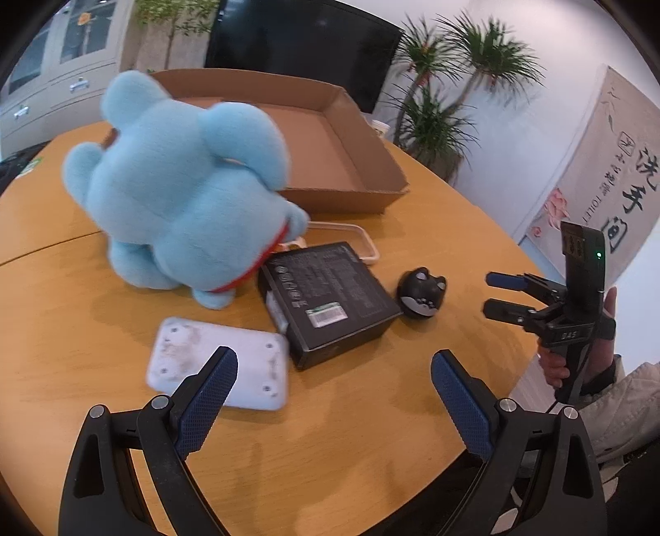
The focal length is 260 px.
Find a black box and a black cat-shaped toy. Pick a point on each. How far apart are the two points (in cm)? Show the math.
Black box: at (326, 297), depth ≈ 23.7 cm
Black cat-shaped toy: at (423, 293), depth ≈ 28.7 cm
Offset across the image ≈ 11.2 cm
Depth offset = 28.7 − 23.7 = 5.0 cm
Distance = √(offset across the image² + depth offset²) = √(11.2² + 5.0²) = 12.3 cm
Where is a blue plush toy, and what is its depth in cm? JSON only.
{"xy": [182, 186], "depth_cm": 15.4}
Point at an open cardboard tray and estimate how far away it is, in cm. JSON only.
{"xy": [330, 153], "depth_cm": 50.5}
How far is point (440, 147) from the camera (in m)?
1.45
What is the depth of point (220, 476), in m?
0.15
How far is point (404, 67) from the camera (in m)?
1.33
